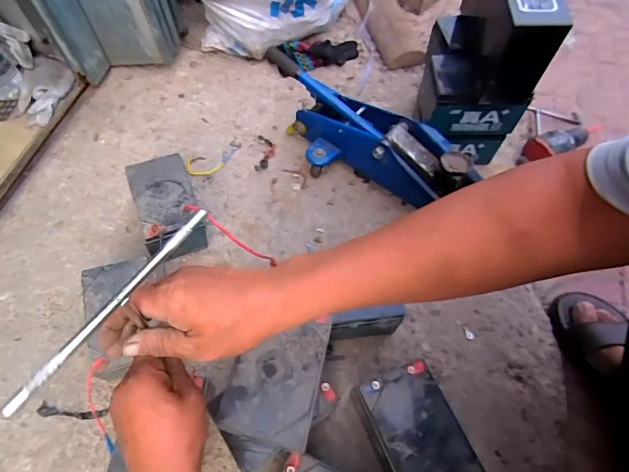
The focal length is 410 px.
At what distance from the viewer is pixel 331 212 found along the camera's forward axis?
0.785 m

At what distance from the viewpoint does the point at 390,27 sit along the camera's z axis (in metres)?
0.976

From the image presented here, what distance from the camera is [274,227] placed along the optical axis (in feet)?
2.515

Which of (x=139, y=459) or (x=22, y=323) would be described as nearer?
(x=139, y=459)

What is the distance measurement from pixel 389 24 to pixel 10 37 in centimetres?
87.3

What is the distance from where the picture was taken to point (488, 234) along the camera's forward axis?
32.9 centimetres

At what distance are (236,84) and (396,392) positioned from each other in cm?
73.0

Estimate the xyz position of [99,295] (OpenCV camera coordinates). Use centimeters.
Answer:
(-31.2, 8.5, 57.1)

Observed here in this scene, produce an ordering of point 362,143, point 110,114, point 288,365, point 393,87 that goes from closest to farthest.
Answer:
point 288,365 < point 362,143 < point 110,114 < point 393,87

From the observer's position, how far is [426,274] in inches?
13.38

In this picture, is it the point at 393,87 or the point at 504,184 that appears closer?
the point at 504,184

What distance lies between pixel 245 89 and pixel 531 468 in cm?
86.1

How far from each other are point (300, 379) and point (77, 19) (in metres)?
0.805

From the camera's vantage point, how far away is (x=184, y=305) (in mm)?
309

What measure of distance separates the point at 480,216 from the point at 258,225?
1.621 ft

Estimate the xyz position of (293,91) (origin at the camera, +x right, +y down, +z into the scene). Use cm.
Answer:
(-5.0, -33.7, 93.1)

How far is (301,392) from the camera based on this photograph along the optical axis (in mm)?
454

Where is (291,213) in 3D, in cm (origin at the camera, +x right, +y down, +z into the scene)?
(-4.6, -4.6, 78.8)

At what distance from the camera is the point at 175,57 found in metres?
0.930

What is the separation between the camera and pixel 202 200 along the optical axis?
76.9 centimetres

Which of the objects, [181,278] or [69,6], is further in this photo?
[69,6]

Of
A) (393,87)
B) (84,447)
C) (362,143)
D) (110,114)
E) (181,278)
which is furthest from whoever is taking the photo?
(393,87)

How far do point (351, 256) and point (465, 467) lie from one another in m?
0.340
